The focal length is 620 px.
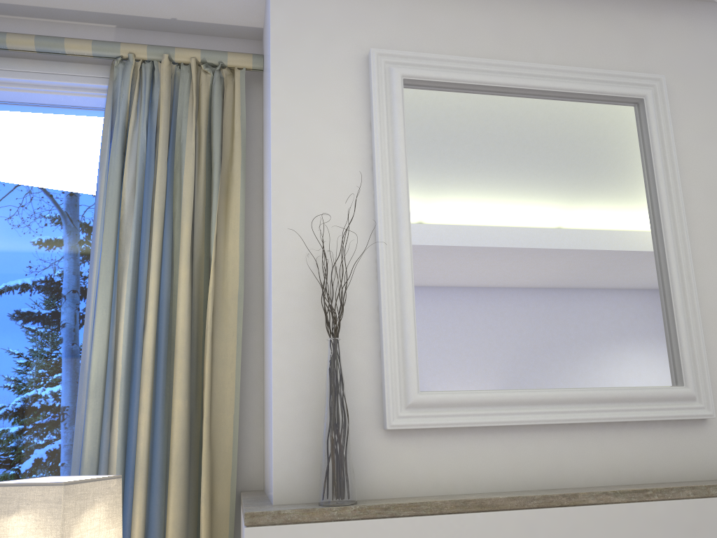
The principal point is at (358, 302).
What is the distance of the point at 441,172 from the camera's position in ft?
5.07

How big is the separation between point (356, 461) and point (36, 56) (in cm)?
149

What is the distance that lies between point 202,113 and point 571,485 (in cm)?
140

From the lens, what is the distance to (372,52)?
1.56 meters

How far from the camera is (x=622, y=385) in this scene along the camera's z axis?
59.9 inches

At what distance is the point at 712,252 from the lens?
1669 millimetres

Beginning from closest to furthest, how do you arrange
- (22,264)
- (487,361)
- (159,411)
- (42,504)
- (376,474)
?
1. (42,504)
2. (376,474)
3. (487,361)
4. (159,411)
5. (22,264)

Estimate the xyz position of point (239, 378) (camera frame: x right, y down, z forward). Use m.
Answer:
(-0.32, 0.21, 1.67)

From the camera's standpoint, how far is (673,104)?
1746mm

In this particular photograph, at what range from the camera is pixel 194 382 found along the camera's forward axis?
1.64 m

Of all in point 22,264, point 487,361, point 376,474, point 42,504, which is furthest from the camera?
point 22,264

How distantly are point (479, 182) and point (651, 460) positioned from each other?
80cm

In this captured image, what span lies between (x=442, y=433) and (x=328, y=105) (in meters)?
0.84

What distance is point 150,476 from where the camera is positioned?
1575 mm

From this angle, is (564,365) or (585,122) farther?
(585,122)

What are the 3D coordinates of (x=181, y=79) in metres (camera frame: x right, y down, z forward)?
(-0.51, -0.65, 1.81)

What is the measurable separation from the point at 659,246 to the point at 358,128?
2.76 ft

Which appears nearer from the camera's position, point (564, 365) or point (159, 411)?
point (564, 365)

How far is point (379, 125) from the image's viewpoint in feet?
4.96

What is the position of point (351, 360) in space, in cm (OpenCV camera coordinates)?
(-2, 13, 141)

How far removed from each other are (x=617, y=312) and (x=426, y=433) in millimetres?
589

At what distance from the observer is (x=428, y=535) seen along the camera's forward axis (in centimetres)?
127
